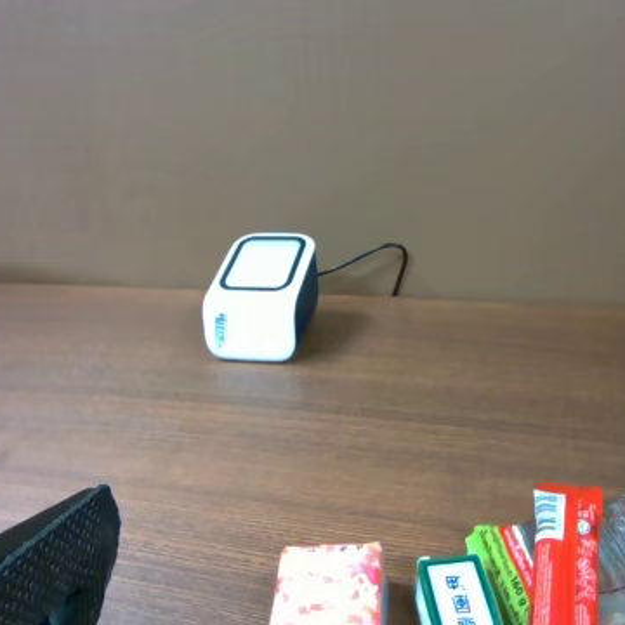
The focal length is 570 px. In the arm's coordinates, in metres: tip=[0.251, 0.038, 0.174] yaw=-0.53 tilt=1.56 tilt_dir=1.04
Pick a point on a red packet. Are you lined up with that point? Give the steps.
Red packet: at (565, 504)
Spot straight below the gripper: below the picture
Offset right in the picture ≈ 0.079 m
Offset up in the picture ≈ 0.138 m
Picture right, in the arm's axes = (cos(yaw), sin(yaw)) = (cos(-0.53), sin(-0.53)) = (0.863, -0.506)
Picture up, in the arm's axes = (-sin(yaw), cos(yaw)) = (0.506, 0.863)
Move = offset right × picture right + offset up × picture up = 0.079 × (0.863, -0.506) + 0.138 × (0.506, 0.863) = (0.138, 0.079) m
Goal = tip + move = (0.251, 0.038) + (0.138, 0.079) = (0.389, 0.117) m
Distance to move = √(0.138² + 0.079²) = 0.159 m
Lined up (within 0.02 m)? 0.159 ≥ 0.02, so no
